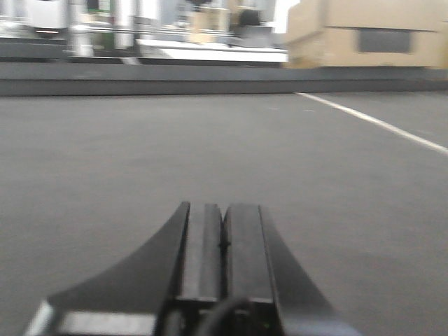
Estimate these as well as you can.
> The spot at pixel [306, 253] closer than the mat located at [105, 155]? Yes or no?
yes
> Has the spot at pixel [302, 80] got more than 55 centimetres of space between it and the camera? Yes or no?
yes
> Is it the spot at pixel [417, 169] or the spot at pixel [409, 316] that's farther from the camera?
The spot at pixel [417, 169] sits farther back.
> If I'm looking through this camera, how far away is the spot at pixel [353, 42]?
It's 114.4 centimetres away.
> Report the depth value at the spot at pixel [67, 170].
Estimated at 50.9 centimetres.
